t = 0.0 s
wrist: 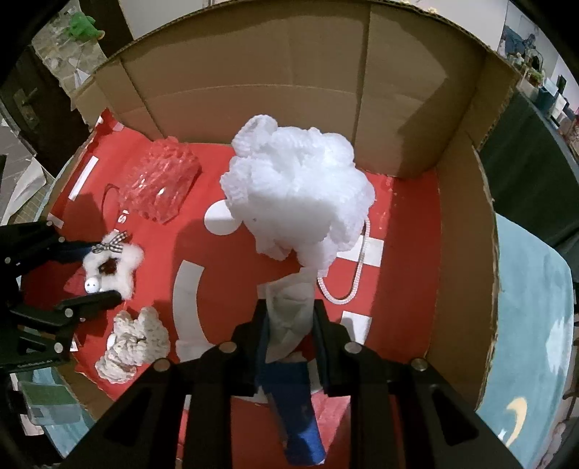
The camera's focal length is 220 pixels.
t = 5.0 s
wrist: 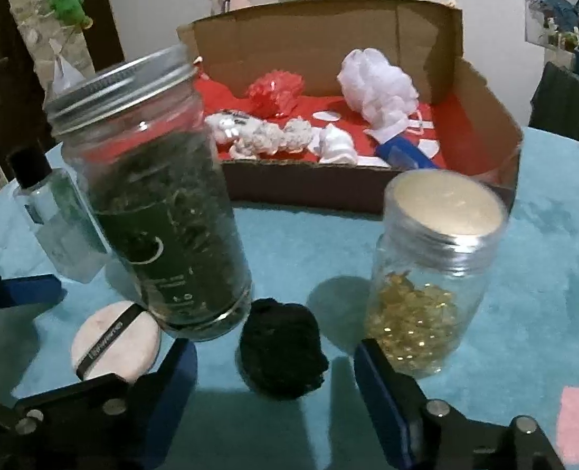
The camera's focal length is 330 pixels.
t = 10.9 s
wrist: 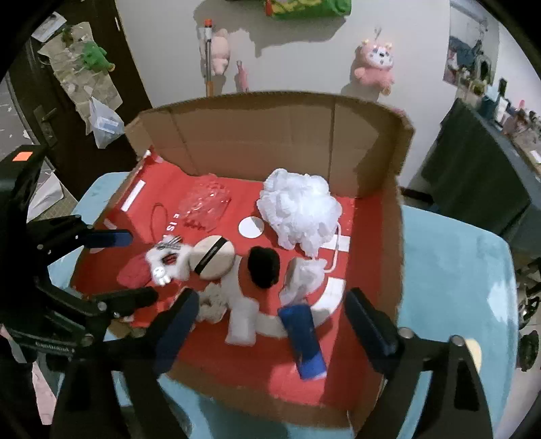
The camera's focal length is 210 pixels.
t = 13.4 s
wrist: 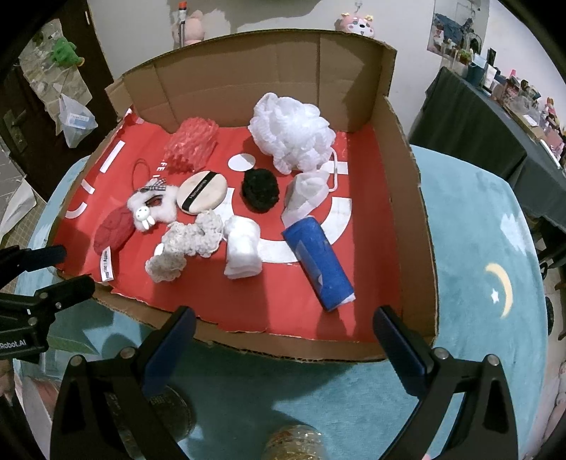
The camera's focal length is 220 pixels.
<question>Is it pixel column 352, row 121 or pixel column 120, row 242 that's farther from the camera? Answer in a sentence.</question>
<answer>The more distant is pixel column 352, row 121.</answer>
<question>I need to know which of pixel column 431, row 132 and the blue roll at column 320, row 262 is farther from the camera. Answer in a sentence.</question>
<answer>Pixel column 431, row 132, it's more distant.</answer>
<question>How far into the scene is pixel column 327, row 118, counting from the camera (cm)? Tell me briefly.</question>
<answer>About 23.9 centimetres from the camera.</answer>
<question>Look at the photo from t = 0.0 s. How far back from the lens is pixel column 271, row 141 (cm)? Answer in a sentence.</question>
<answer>Its depth is about 8.8 centimetres.</answer>
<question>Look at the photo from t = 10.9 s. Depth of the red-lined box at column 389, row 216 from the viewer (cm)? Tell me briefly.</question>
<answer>Depth: 18.3 centimetres.</answer>
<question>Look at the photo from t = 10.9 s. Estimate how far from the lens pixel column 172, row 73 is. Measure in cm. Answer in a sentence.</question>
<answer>The camera is 86.8 centimetres from pixel column 172, row 73.</answer>
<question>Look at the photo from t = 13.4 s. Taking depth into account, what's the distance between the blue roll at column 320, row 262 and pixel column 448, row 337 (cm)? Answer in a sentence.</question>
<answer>It's about 13.9 centimetres.</answer>
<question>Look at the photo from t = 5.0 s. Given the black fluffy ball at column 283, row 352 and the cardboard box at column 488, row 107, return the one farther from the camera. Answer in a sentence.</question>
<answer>It would be the cardboard box.</answer>
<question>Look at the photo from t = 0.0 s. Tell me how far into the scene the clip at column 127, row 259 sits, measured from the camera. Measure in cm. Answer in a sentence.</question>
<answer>It's roughly 14.1 centimetres from the lens.</answer>
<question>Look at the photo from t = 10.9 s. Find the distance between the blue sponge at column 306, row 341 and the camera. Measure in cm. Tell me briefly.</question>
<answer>16.6 centimetres or so.</answer>
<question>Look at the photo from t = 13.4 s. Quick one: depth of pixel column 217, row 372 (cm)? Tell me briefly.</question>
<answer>Looks like 14.3 centimetres.</answer>
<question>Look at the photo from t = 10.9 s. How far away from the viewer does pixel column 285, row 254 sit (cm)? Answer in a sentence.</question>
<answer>It's roughly 23.4 centimetres from the lens.</answer>
